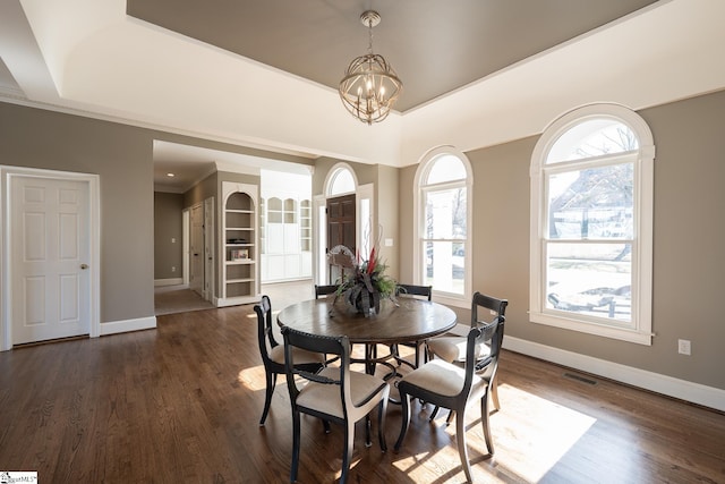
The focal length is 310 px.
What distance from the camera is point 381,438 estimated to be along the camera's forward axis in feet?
6.44

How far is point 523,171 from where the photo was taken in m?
3.57

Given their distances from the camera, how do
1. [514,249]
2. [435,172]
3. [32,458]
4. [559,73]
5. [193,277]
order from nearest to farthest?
[32,458], [559,73], [514,249], [435,172], [193,277]

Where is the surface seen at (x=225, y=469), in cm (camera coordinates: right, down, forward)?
(-79, 132, 182)

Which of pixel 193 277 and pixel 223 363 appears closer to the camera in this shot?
pixel 223 363

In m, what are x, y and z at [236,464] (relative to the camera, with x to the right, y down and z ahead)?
(-0.75, 1.32, 1.87)

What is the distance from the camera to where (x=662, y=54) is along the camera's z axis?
2.58m

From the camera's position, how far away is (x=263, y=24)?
8.44ft

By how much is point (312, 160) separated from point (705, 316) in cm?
586

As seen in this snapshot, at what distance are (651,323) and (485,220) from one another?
1.84m

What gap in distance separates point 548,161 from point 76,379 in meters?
5.20

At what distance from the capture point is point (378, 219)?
16.1 ft

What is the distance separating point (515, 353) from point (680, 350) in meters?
1.40

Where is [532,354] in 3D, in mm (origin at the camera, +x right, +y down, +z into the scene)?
(1914, 1259, 3527)

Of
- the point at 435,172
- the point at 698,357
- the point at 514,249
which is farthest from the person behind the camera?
the point at 435,172

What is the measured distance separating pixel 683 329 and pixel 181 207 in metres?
10.6

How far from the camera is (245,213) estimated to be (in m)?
6.59

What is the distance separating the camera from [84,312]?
416 cm

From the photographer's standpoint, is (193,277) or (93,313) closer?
(93,313)

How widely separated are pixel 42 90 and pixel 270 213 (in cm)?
632

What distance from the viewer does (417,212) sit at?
15.7 ft

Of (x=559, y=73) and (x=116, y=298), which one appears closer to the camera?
(x=559, y=73)

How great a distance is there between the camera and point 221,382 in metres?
2.93
